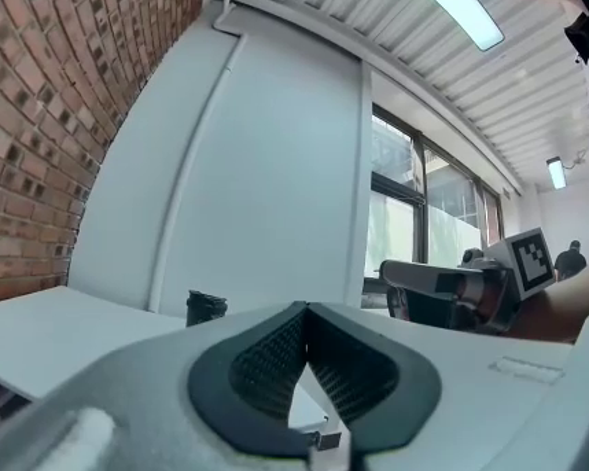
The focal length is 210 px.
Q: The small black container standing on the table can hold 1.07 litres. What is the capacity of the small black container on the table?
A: 1.07 litres
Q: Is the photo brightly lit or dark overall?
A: The photo is brightly lit overall.
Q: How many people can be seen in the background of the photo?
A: One person can be seen in the background.
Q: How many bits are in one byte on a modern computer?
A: Eight bits
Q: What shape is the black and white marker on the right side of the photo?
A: The marker is square.
Q: Checking: how far is the cup near [206, 305] from my camera right now? Round it.
A: 40 cm from the camera.
